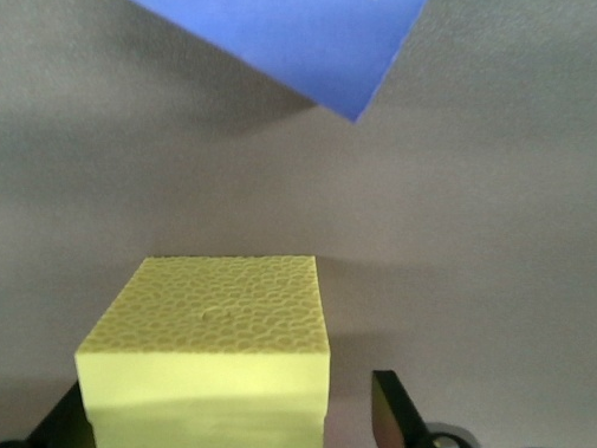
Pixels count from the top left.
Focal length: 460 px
range offset the spot at [582, 406] behind the spot at [102, 248] (mm)	27
range offset the spot at [475, 150] behind the spot at [213, 414] (mm)	43
range offset the spot at [514, 277] behind the spot at [246, 300] (mm)	38
distance from camera to the spot at [385, 374] (mm)	147
true distance the spot at [475, 150] to the spot at [102, 248] (mm)	131
measured distance the spot at [213, 414] to the spot at [514, 277] (mm)	116
